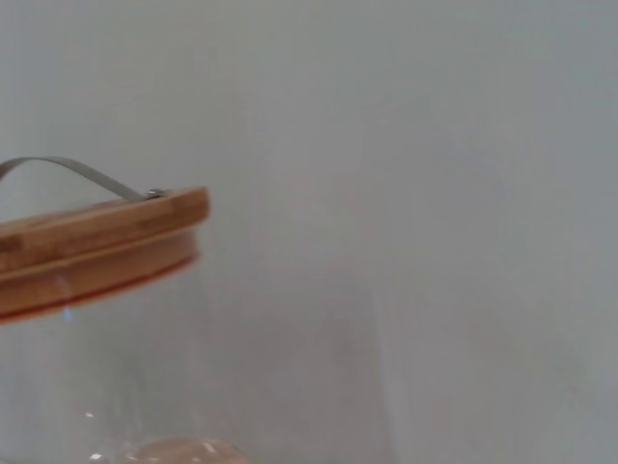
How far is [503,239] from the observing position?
0.38 m

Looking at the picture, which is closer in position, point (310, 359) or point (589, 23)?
point (589, 23)

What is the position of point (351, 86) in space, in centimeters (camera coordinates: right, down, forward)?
(2.3, -9.8, 38.9)

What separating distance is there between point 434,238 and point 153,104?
0.735 feet

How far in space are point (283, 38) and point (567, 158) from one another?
0.20 m

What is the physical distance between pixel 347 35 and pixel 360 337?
0.676 ft

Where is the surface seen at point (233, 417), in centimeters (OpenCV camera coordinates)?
(-6.4, 14.2, 45.5)

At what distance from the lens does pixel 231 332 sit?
1.444ft

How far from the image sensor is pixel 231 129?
0.42 metres

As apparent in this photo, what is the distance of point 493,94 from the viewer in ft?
1.21

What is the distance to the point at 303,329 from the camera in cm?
42.4

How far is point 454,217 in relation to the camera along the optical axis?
1.264 ft

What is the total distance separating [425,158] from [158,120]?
195 mm

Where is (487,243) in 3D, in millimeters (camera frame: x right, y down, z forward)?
(112, 6, 383)

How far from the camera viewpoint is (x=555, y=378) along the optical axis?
385mm

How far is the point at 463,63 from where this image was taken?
36.9cm

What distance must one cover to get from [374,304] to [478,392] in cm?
9.1

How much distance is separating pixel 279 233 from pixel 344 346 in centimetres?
9.3

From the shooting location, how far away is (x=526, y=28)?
35.8 cm

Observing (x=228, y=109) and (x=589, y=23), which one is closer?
(x=589, y=23)
